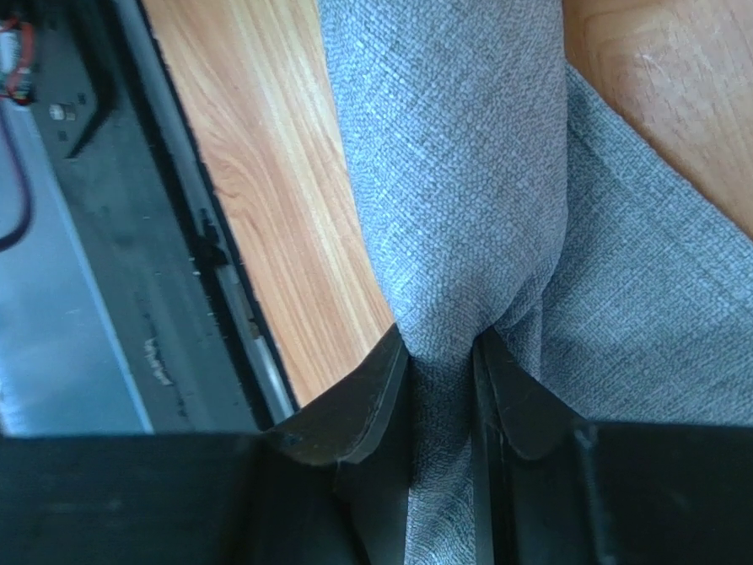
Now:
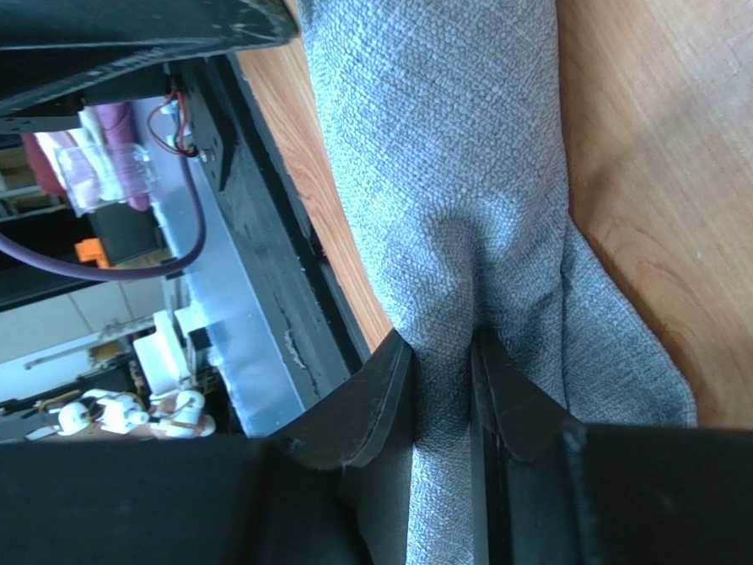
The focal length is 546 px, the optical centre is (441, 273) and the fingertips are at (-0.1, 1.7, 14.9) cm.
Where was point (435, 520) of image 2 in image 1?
out of view
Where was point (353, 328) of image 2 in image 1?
[257, 349]
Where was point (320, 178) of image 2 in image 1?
[262, 177]
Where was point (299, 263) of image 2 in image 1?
[192, 265]
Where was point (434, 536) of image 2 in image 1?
out of view
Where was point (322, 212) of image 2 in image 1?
[253, 216]
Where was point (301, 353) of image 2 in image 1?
[167, 367]
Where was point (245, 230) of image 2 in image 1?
[104, 213]
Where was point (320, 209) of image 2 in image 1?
[249, 211]
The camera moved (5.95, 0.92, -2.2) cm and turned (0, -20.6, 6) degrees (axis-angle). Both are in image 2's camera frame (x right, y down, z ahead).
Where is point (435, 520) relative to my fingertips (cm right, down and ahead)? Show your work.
In image 1: out of view, so can't triangulate
Depth ≈ 13.4 cm
Right of the camera = (x − centre x) × depth / focal length = (435 − 441) × 13.4 / 546 = -0.1 cm
Down from the camera = (y − centre y) × depth / focal length = (520 − 273) × 13.4 / 546 = 6.1 cm
Offset = (right, down, depth) − fingertips = (-0.1, 6.1, 13.4) − (-0.1, 1.7, 14.9) = (0.0, 4.4, -1.5) cm
Is that point where the fingertips would close? maybe
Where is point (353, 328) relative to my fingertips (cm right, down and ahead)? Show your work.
In image 1: (257, 349)
Lens distortion: small
Without the rotation = (257, 349) rotated by (0, 20.6, -6) degrees = (468, 353)
Shift in x = 468 − 353 = 115 px
Pixels from centre = 468 − 441 = 27 px
Depth = (focal length × move right − pixels from centre × move ahead) / shift = (546 × 5.95 − 27 × (-2.2)) / 115 = (3248.7 − (-59.4)) / 115 = 3308.1 / 115 = 28.8 cm
Right of the camera = (x − centre x) × depth / focal length = (353 − 441) × 28.8 / 546 = -4.6 cm
Down from the camera = (y − centre y) × depth / focal length = (328 − 273) × 28.8 / 546 = 2.9 cm
Offset = (right, down, depth) − fingertips = (-4.6, 2.9, 28.8) − (-0.1, 1.7, 14.9) = (-4.5, 1.2, 13.9) cm
Is that point where the fingertips would close? no
